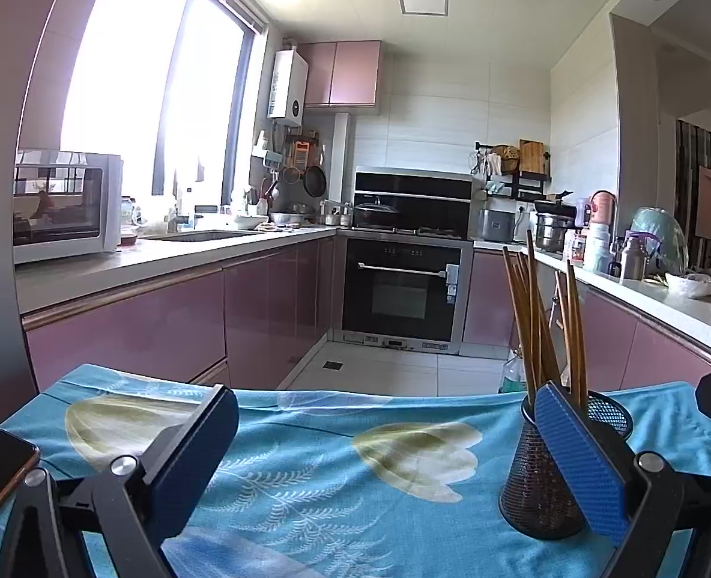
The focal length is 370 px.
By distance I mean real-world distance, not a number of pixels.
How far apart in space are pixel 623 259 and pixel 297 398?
130.5 centimetres

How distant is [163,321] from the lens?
855 millimetres

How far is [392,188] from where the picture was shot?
2.767 meters

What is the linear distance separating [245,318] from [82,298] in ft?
2.565

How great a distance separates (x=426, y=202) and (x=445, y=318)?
2.927ft

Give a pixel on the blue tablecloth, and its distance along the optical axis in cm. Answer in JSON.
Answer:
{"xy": [323, 494], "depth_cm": 26.8}

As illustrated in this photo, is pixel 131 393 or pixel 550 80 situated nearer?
pixel 131 393

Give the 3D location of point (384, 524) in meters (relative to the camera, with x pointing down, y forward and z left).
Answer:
(0.179, 0.240, -0.018)

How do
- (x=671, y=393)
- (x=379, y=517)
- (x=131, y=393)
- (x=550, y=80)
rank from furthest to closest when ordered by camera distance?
(x=550, y=80)
(x=671, y=393)
(x=131, y=393)
(x=379, y=517)

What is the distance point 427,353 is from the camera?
8.167 feet

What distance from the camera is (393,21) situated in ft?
6.839

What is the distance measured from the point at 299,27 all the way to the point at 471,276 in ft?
7.307

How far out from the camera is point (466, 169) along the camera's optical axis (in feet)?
8.946

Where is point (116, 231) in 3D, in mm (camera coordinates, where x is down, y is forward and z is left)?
(-146, 821, 634)

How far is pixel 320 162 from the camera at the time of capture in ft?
9.617

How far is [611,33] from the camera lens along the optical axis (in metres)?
1.259

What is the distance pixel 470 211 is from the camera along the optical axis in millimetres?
2704

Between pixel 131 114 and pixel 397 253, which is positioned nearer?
pixel 131 114
